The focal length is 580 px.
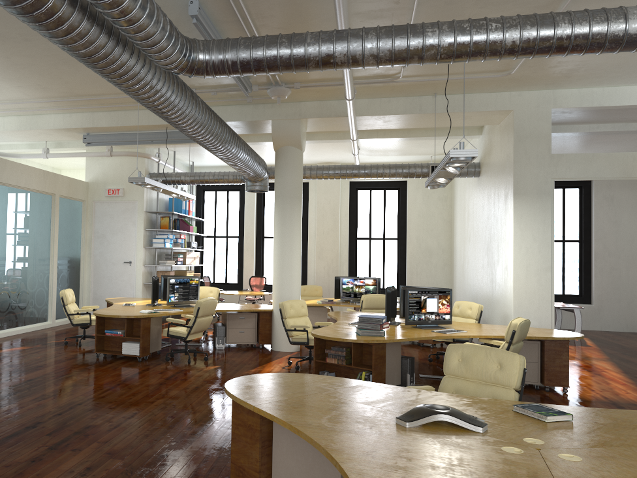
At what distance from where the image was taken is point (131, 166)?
45.5 ft

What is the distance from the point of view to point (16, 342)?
9914 mm

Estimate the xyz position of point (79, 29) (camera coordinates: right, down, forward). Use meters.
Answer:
(-1.81, -1.61, 4.18)

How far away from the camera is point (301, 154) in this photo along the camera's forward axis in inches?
423

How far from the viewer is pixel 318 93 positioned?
981cm

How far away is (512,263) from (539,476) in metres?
7.58

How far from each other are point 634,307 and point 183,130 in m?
13.6

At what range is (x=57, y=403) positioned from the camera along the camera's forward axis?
6.04 metres

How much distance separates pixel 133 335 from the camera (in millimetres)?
8894

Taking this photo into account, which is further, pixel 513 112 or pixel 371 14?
pixel 513 112

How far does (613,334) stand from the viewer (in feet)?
51.6

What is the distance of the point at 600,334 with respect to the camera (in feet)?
51.6

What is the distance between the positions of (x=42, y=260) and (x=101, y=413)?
291 inches

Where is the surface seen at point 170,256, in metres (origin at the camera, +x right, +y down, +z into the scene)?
(-3.86, 0.46, 14.83)

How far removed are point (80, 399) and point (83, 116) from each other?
20.9 ft

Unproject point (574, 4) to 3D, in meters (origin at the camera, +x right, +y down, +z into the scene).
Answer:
(2.66, -2.49, 6.78)

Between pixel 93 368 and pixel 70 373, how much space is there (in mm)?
439

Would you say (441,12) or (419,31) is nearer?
(419,31)

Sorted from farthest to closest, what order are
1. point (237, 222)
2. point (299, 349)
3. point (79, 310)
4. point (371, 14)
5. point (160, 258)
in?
1. point (237, 222)
2. point (160, 258)
3. point (299, 349)
4. point (79, 310)
5. point (371, 14)

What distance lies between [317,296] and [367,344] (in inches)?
285

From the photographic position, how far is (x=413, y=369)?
795 cm

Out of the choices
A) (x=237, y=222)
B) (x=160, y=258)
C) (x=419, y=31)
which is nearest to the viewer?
(x=419, y=31)

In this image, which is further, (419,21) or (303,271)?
(303,271)
